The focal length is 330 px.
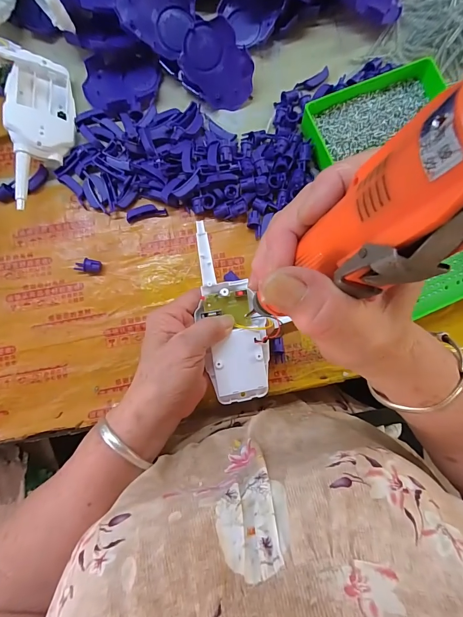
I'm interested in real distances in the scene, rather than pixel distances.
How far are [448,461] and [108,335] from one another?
31.7 cm

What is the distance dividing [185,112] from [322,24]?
0.636ft

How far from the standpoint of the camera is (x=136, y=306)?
0.347 metres

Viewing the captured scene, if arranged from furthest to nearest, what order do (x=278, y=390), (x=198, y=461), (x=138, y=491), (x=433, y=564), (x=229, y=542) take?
(x=278, y=390)
(x=198, y=461)
(x=138, y=491)
(x=229, y=542)
(x=433, y=564)

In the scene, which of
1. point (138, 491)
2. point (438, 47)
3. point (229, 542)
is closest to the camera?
point (229, 542)

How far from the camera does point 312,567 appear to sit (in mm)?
170

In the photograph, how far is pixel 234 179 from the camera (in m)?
0.348

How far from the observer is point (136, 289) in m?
0.346

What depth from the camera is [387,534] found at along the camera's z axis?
175 millimetres

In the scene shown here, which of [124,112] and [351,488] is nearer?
[351,488]

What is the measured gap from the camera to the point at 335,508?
7.45 inches

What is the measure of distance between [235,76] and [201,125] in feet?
0.221

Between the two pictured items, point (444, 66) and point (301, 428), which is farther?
point (444, 66)

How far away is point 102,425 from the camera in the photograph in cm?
26.3

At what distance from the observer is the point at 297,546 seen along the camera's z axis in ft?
0.592

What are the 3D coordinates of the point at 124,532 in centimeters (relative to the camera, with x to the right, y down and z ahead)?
(-6.5, 13.6, 19.9)

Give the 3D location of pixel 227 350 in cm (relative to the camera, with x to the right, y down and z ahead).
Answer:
(-0.3, 3.8, 29.5)

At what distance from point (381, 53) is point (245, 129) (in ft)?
0.596

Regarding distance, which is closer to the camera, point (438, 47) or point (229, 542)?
point (229, 542)

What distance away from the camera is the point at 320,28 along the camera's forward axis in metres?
0.384

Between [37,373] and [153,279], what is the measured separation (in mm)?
151

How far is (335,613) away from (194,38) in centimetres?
48.2

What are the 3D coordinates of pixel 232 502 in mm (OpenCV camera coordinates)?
(1, 123, 209)
